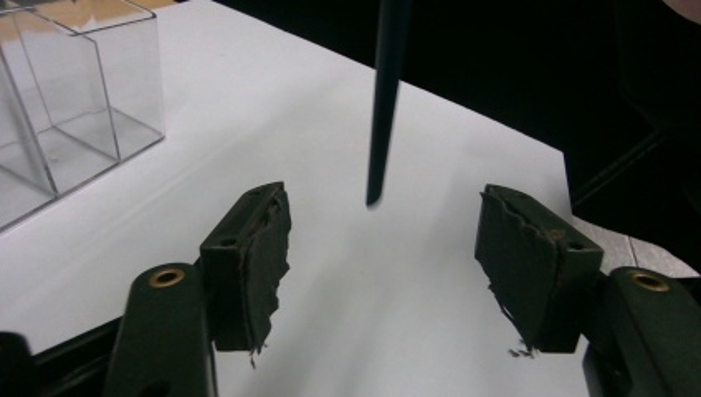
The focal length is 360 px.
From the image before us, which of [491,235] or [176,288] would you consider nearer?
[176,288]

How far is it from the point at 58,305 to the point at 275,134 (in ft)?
0.61

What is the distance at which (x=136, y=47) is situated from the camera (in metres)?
0.20

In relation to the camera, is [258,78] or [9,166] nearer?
[9,166]

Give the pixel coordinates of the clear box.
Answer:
(75, 91)

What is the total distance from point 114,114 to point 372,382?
0.689ft

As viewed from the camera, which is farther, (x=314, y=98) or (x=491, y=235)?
(x=314, y=98)

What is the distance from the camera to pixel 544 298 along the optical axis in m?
0.08

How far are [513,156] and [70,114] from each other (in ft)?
1.23

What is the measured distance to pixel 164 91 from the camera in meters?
0.30

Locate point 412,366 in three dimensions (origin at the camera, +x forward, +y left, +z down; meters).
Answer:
(0.187, -0.032, 0.088)

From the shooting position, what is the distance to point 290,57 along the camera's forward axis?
0.41 m

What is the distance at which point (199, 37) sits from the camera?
0.39 metres

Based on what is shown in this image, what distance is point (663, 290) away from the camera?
0.06 metres

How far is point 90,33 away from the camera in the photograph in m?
0.17

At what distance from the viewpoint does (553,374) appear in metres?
0.21

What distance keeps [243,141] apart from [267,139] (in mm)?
19

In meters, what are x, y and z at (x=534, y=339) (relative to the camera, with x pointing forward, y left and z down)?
(0.080, -0.041, 0.032)
